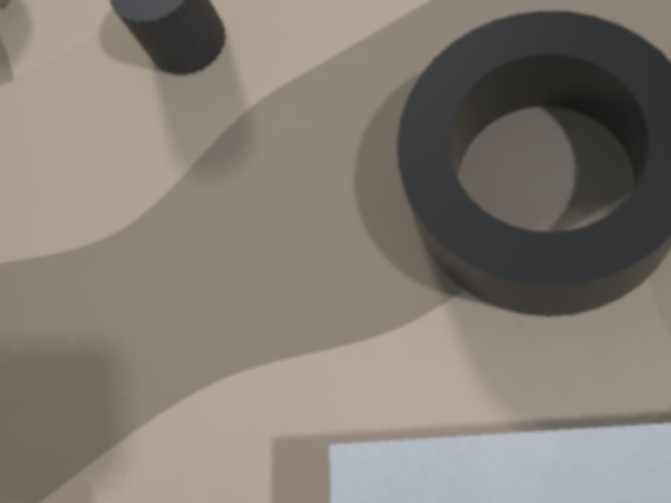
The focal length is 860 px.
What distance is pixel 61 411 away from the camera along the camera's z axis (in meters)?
0.16

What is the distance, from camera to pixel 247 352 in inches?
6.14

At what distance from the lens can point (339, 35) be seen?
0.17m

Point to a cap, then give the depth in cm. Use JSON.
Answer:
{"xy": [168, 10], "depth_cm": 15.9}

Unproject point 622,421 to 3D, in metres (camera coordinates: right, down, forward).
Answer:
(0.047, 0.028, 0.139)

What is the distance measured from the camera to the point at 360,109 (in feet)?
0.55

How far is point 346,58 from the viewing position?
172 millimetres

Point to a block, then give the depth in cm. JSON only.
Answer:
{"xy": [624, 497], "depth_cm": 11.0}

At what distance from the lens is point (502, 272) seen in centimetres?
13.2

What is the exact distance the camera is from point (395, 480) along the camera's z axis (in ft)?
0.38

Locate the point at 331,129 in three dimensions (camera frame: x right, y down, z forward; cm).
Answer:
(-0.1, -2.4, 16.7)

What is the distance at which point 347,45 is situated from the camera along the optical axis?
17.3 cm
